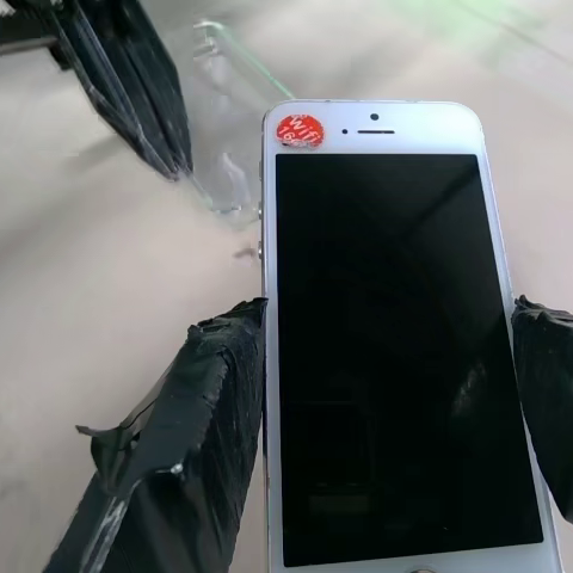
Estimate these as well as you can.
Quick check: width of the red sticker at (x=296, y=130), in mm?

11 mm.

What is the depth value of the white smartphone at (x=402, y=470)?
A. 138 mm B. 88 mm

B. 88 mm

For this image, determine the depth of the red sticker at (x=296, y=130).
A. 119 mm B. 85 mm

A. 119 mm

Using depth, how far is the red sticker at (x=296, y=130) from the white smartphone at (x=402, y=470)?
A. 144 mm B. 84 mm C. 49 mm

B. 84 mm

